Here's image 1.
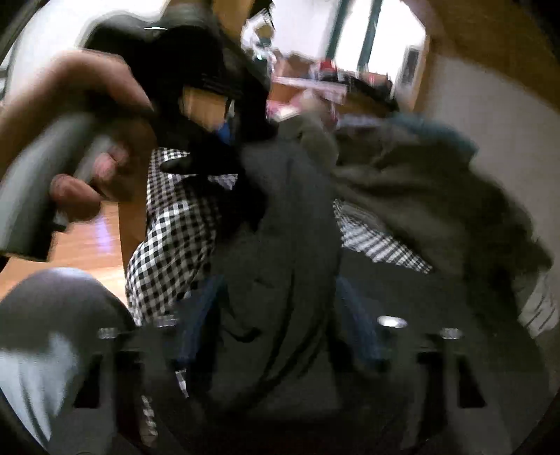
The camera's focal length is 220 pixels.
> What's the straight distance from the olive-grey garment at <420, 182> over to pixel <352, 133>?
approx. 8.6 inches
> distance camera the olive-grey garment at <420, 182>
approx. 13.2 inches
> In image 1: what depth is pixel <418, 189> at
approx. 13.3 inches
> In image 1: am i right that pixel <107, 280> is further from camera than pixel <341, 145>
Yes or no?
yes
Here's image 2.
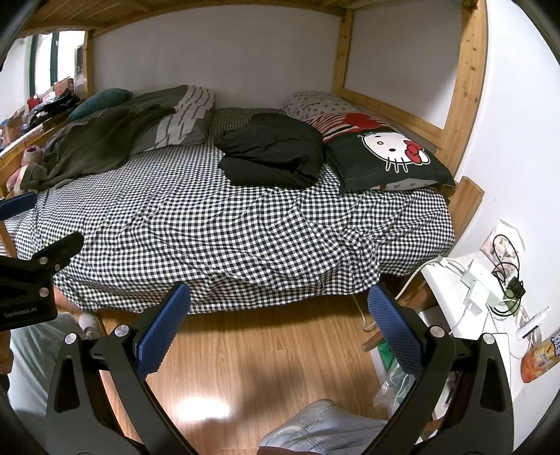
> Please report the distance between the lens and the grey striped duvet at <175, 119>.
approx. 34.7 inches
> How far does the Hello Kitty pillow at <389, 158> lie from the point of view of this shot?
approx. 24.2 inches
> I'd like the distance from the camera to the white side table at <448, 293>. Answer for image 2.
approx. 14.6 inches
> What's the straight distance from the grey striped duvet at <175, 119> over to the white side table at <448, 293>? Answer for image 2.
approx. 49.0 inches
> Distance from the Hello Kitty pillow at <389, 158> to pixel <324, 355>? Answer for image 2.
approx. 30.6 inches
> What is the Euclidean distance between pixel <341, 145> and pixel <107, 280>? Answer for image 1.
approx. 40.8 inches
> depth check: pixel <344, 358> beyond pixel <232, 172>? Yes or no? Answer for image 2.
yes
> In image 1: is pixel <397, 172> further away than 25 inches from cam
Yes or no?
no
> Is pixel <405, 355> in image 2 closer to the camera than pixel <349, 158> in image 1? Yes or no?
yes
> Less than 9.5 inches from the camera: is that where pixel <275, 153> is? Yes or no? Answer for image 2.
no
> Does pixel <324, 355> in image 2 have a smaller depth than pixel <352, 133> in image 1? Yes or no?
no
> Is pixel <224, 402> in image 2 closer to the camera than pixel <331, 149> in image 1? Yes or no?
no
